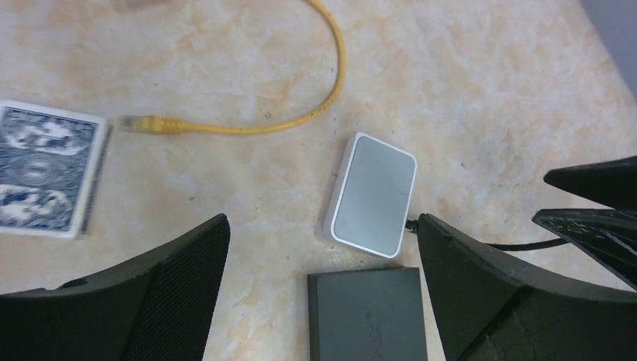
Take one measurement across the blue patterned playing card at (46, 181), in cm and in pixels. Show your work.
Real size ≈ 8.9 cm
Endpoints: (40, 236), (56, 109)
Size in the image = √((56 - 40)² + (236 - 109)²) = 128 px
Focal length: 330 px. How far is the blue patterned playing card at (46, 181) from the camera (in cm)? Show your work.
Depth = focal length · real size / size in the image = 330 · 8.9 / 128 = 22.9 cm
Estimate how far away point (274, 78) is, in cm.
31.1
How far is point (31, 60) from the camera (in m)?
0.247
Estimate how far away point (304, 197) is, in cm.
29.8
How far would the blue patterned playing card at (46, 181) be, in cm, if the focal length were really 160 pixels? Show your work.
Depth = focal length · real size / size in the image = 160 · 8.9 / 128 = 11.1 cm
